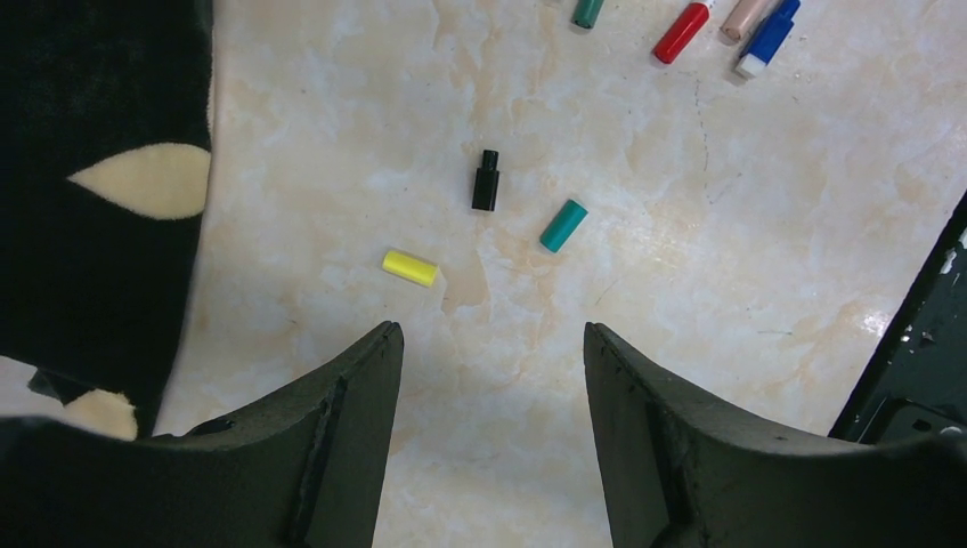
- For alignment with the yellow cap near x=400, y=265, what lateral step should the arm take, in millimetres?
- Relative to the jaws, the side-to-side position of the yellow cap near x=400, y=265 is 53 millimetres to the left.
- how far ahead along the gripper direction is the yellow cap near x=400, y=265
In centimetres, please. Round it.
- Only counting the approach direction, the yellow cap near x=400, y=265 is forward of the fingertip plane by 11 centimetres.
